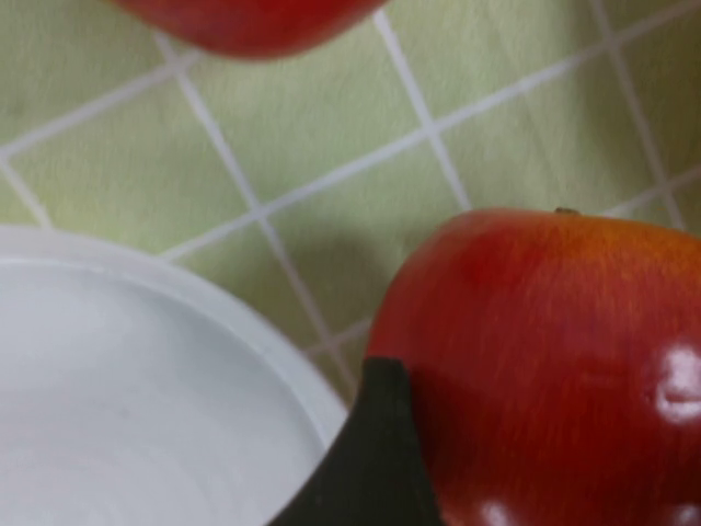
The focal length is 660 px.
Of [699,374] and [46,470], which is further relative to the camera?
[46,470]

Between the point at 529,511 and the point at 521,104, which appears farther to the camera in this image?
the point at 521,104

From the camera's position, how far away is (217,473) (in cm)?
18.1

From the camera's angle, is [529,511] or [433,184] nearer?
[529,511]

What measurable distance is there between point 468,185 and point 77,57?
3.81 inches

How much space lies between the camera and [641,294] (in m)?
0.095

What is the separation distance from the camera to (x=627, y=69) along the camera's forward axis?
16.0 centimetres

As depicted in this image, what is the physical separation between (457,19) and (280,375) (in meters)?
0.096

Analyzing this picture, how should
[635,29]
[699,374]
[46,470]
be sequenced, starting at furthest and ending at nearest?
[46,470], [635,29], [699,374]

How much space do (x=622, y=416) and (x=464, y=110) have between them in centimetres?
9.3

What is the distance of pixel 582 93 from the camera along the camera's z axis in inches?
6.32

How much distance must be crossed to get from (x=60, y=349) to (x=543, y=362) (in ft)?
0.413

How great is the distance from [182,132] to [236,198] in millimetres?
20

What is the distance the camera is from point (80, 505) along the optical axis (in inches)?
7.18

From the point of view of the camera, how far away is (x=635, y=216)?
0.169m

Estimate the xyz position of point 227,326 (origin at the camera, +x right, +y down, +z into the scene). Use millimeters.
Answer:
(-30, 12, 167)

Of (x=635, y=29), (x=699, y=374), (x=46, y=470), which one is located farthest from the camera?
(x=46, y=470)

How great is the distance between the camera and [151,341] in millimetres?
170

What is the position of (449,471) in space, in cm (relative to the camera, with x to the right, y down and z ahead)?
(1.5, 2.8, 9.8)

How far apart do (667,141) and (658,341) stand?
0.301 feet

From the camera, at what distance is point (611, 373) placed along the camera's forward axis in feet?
0.300

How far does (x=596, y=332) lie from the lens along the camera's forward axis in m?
0.094

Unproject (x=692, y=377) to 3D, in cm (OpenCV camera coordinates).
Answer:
(4.6, 1.3, 9.0)
